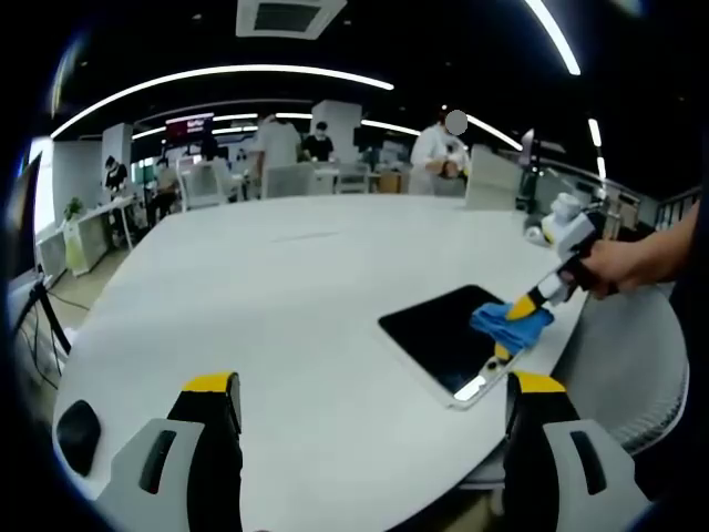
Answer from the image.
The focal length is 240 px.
**The point at column 366, row 437 is it farther from camera than the point at column 174, row 233?**
no

**The point at column 245, row 98 is it farther from camera than the point at column 441, row 287?**
yes

**The point at column 532, row 149 is it farther from camera than the point at column 301, row 326?**
yes

**How far into the scene is the point at column 304, row 131, counting from the camera (centimetres)? No need to be exact.**
414 cm

**I'm wondering how far the point at column 304, row 131 is from the point at column 441, row 287. Measure in centimetres. No need to be exact.**
491 cm

